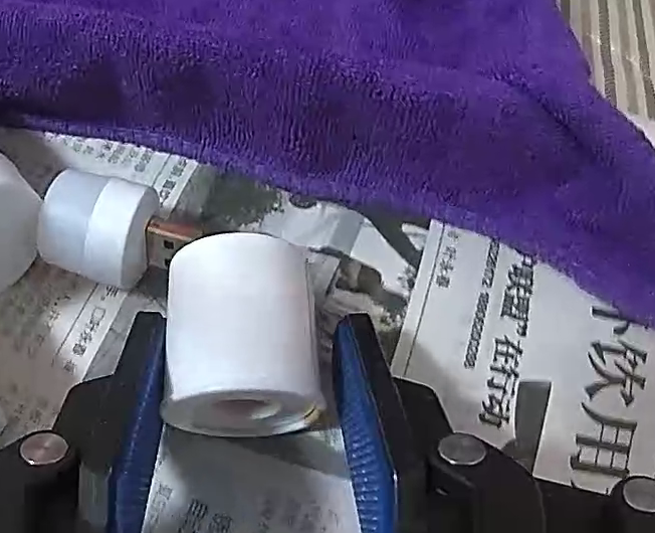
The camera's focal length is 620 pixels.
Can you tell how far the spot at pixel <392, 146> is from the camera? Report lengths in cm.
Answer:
Roughly 13.1 centimetres.
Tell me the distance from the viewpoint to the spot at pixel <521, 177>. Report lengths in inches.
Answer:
Close to 5.1 inches.
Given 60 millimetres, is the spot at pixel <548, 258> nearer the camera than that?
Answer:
No.
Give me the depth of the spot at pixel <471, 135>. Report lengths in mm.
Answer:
That's 125 millimetres.
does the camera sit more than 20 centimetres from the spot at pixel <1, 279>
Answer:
No.
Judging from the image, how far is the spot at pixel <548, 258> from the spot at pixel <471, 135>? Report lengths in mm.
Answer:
Around 39 millimetres, point to point.
